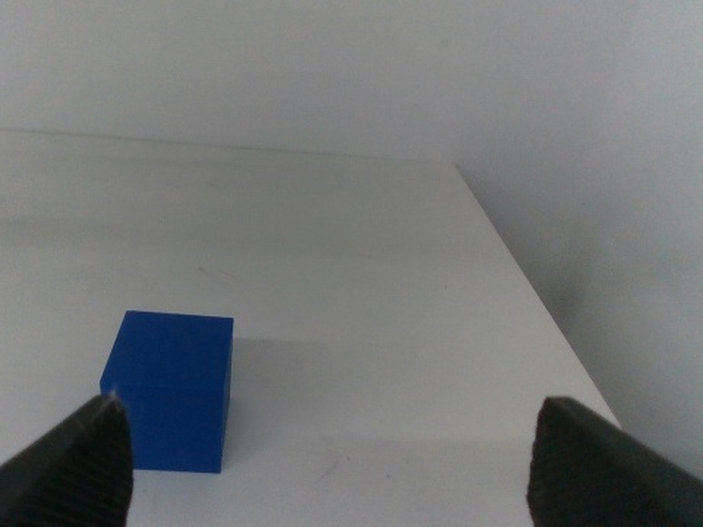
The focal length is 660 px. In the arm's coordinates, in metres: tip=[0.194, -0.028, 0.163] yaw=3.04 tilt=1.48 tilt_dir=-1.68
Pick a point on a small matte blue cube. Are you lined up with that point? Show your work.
Small matte blue cube: at (169, 388)
Where the gripper would land if lowered vertically: below the image
Error right in the image ≈ -0.054 m
Error up in the image ≈ 0.126 m
Image right, in the arm's axes = (cos(yaw), sin(yaw)) = (cos(3.04), sin(3.04)) = (-0.995, 0.101)
Image up, in the arm's axes = (-sin(yaw), cos(yaw)) = (-0.101, -0.995)
Move = error right * image right + error up * image up = -0.054 * (-0.995, 0.101) + 0.126 * (-0.101, -0.995) = (0.041, -0.131) m
Target = tip + move = (0.194, -0.028) + (0.041, -0.131) = (0.235, -0.159) m
Distance to move = sqrt(0.041^2 + (-0.131)^2) = 0.137 m
Lined up (within 0.02 m)? 0.137 >= 0.02, so no
